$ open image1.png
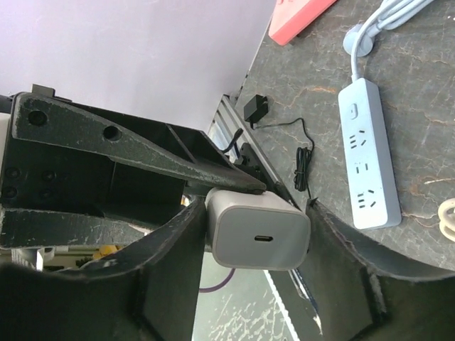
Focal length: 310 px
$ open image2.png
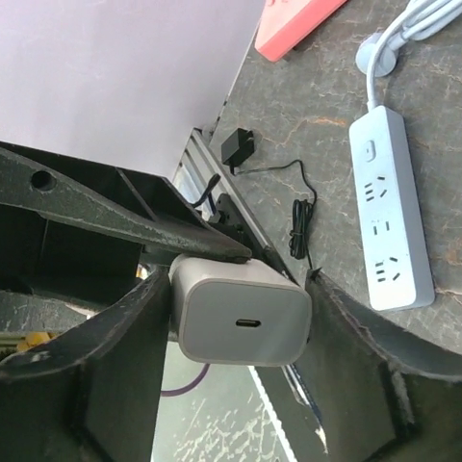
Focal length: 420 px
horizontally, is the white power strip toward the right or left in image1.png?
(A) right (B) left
A
